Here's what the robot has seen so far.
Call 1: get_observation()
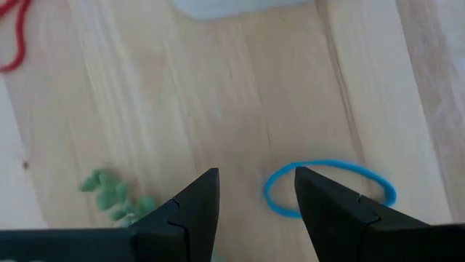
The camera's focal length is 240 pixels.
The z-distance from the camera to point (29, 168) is 0.140 m.
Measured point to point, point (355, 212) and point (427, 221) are 0.124 m apart.
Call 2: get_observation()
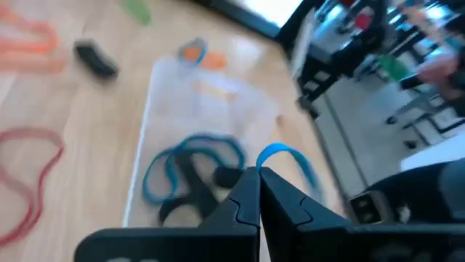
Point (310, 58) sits 0.626 m from the camera.
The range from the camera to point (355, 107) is 3.012 m.
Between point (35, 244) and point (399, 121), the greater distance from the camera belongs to point (399, 121).
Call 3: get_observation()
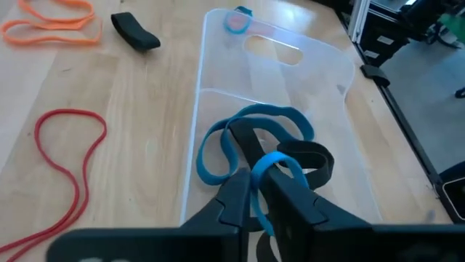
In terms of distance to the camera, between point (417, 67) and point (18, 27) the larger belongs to point (417, 67).
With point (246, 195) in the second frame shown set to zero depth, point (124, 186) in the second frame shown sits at 0.141 m.
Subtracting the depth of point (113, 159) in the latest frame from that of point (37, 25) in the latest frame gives 0.039 m.
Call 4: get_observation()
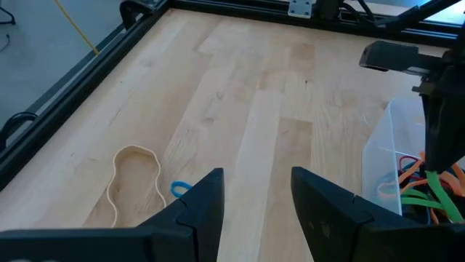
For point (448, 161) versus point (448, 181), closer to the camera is point (448, 161).
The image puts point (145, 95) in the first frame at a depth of 0.141 m.
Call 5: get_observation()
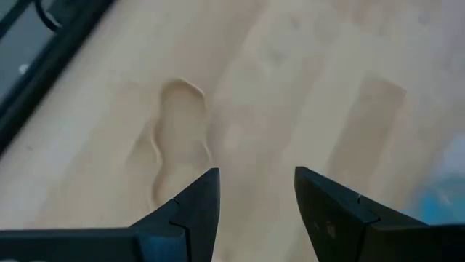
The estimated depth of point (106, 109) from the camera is 0.250 m.
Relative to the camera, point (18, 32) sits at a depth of 0.255 m.
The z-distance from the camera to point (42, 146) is 0.242 m.
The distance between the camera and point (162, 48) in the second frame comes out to 0.353 m.
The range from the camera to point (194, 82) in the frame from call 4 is 0.399 m.
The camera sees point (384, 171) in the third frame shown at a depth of 0.273 m.
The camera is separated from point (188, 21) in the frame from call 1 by 0.143 m.
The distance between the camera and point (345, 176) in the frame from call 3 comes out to 0.247 m.
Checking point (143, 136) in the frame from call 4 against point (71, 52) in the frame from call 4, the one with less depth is point (143, 136) in the frame from call 4.
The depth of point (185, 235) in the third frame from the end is 0.035 m.
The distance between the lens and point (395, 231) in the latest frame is 0.048 m.
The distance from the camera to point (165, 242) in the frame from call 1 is 0.046 m.
